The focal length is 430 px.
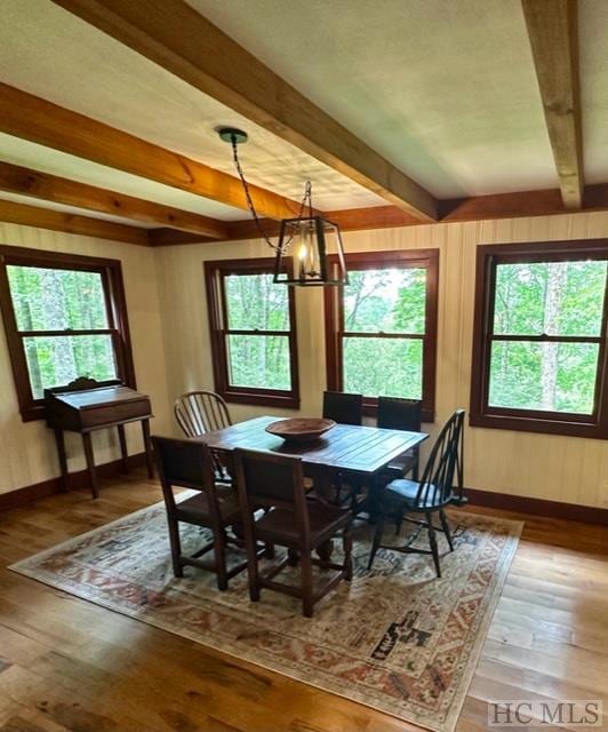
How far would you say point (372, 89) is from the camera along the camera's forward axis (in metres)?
1.65

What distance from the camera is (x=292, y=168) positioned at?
263 cm

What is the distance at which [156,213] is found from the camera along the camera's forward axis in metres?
3.59

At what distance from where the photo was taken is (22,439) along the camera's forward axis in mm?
3824

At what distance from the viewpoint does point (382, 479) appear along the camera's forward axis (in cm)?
313

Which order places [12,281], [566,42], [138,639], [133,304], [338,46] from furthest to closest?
[133,304]
[12,281]
[138,639]
[338,46]
[566,42]

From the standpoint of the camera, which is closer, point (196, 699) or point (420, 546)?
point (196, 699)

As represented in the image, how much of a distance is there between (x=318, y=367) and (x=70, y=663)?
9.38 feet

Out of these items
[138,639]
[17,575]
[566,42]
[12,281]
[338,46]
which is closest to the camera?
[566,42]

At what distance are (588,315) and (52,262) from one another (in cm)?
452

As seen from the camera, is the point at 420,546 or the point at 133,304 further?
the point at 133,304

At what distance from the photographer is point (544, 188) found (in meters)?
3.09

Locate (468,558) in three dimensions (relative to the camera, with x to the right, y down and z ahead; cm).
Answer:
(107, 126, 284)

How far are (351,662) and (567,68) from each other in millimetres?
2403

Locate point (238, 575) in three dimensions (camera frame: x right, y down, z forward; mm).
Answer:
(-411, 1313, 2717)

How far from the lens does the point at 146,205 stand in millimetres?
3500

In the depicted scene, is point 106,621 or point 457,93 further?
point 106,621

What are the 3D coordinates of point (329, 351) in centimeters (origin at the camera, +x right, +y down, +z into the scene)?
(24, -14, 413)

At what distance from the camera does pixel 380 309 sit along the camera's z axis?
12.9 ft

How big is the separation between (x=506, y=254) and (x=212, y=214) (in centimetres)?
256

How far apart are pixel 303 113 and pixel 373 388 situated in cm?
272

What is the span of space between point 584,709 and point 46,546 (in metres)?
3.31

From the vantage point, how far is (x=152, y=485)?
4.29m
